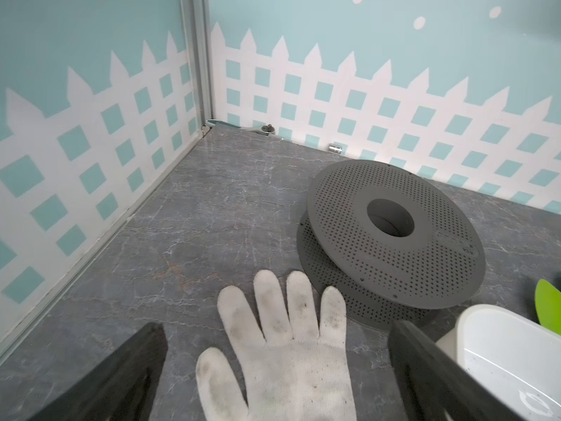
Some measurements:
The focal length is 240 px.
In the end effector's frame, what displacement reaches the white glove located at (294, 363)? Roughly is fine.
Right by 20 millimeters / down by 132 millimeters / forward by 68 millimeters.
